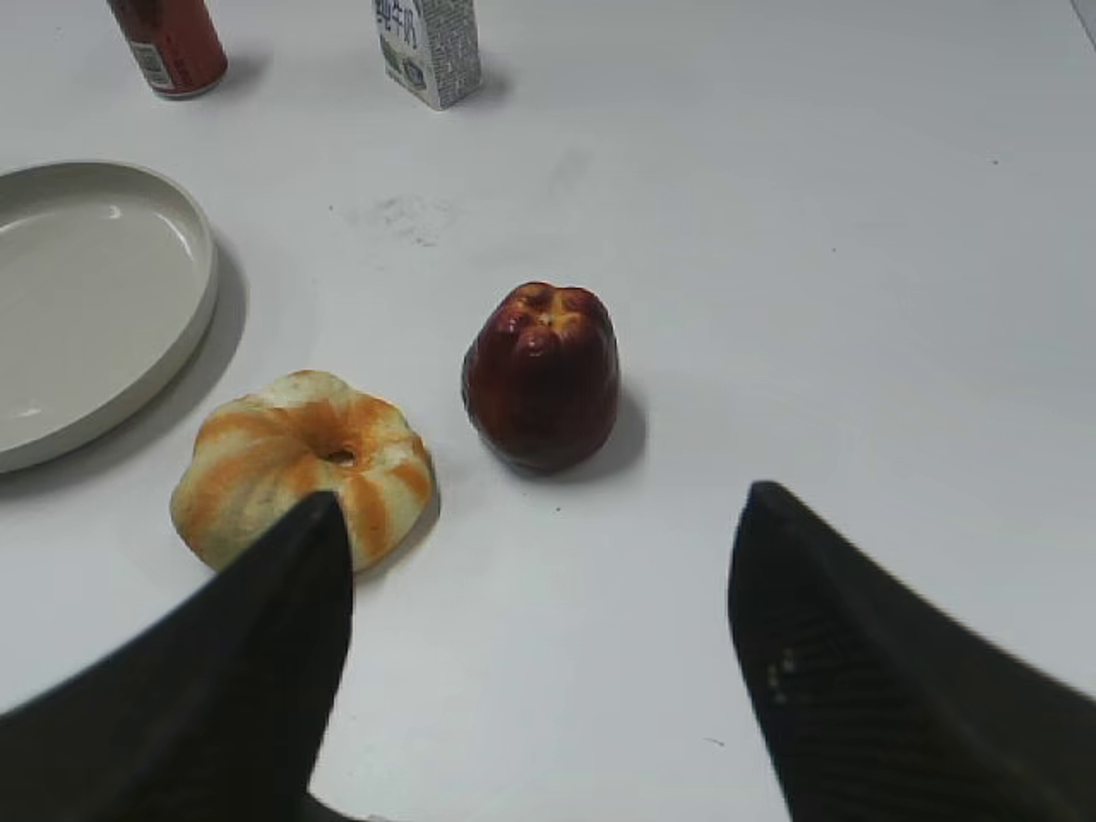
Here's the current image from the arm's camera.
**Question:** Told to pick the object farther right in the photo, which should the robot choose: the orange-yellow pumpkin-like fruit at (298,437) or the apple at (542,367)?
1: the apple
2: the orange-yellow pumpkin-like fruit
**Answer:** 1: the apple

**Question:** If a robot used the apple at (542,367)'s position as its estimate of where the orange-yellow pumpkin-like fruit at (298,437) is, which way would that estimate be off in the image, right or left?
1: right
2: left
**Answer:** 1: right

